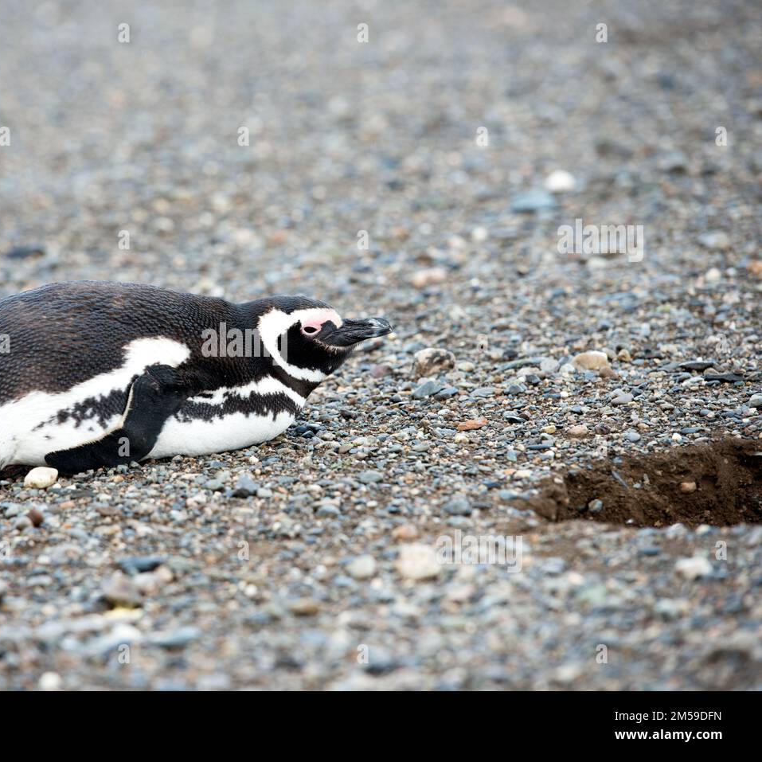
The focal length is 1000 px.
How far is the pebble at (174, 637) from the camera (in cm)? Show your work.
Edge pixels: (147, 641), (199, 631)
Real span ≈ 18.2 cm
Span in the image = √((199 - 147)² + (641 - 631)²) = 53 px
Distance = focal length × real span / span in the image = 1000 × 18.2 / 53 = 343.4 cm
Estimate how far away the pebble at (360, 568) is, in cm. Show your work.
Edge pixels: (345, 567), (376, 567)
Real span ≈ 11.8 cm
Span in the image = 376 - 345 = 31 px
Distance = focal length × real span / span in the image = 1000 × 11.8 / 31 = 380.6 cm
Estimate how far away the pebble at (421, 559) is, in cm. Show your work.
Edge pixels: (395, 565), (442, 565)
Real span ≈ 17.3 cm
Span in the image = 442 - 395 = 47 px
Distance = focal length × real span / span in the image = 1000 × 17.3 / 47 = 368.1 cm
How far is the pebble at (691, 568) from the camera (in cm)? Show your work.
Edge pixels: (675, 571), (712, 565)
Real span ≈ 12.8 cm
Span in the image = √((712 - 675)² + (571 - 565)²) = 37 px
Distance = focal length × real span / span in the image = 1000 × 12.8 / 37 = 345.9 cm
